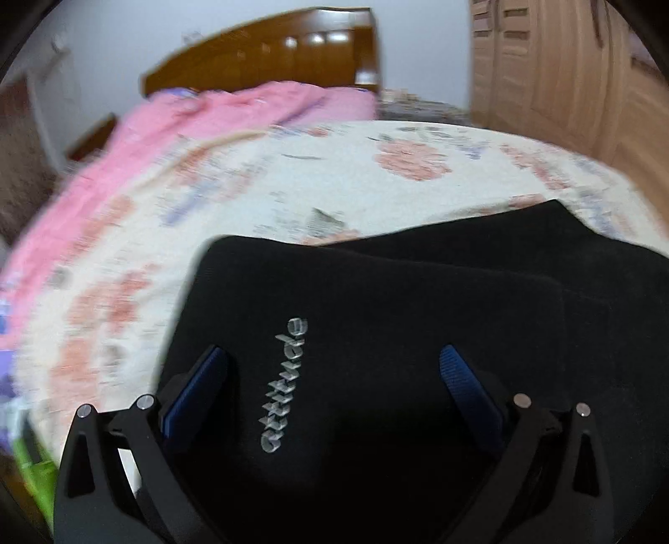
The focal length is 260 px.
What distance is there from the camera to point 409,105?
1.21 metres

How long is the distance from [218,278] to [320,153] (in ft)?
0.74

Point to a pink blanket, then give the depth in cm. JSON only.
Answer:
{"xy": [218, 113], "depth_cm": 84.6}

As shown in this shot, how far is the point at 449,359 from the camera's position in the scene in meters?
0.11

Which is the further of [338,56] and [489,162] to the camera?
[338,56]

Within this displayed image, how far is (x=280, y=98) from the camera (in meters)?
0.92

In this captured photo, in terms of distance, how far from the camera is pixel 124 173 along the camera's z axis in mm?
565

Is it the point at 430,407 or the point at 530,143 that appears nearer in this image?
the point at 430,407

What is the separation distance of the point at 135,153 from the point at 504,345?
1.15 meters

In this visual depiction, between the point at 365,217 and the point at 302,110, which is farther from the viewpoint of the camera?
the point at 302,110

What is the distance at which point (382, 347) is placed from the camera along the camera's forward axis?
12.8 cm

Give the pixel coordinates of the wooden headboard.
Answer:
(271,46)

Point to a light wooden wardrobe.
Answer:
[564,75]

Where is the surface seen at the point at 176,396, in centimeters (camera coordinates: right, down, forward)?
(-6.1, 4.6, 7.9)

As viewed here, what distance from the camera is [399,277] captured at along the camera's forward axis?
0.15 meters

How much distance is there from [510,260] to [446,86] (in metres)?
1.75

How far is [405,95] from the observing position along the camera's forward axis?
4.263ft

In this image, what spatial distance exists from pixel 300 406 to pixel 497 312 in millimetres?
125

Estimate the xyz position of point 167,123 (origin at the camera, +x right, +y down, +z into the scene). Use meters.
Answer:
(-0.754, -0.698, 0.833)

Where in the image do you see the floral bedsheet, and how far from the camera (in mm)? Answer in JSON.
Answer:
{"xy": [259, 184], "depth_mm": 279}

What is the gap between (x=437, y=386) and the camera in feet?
0.36
